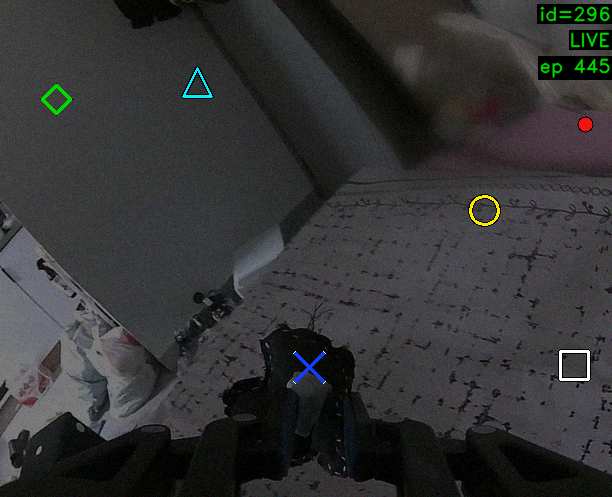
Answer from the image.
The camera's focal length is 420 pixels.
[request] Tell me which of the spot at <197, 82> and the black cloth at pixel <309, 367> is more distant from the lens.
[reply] The spot at <197, 82> is more distant.
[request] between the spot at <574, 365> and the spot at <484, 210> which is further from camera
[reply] The spot at <484, 210>.
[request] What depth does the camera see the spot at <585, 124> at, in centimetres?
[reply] 39.4 centimeters, roughly.
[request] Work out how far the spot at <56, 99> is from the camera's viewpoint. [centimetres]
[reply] That's 107.7 centimeters.
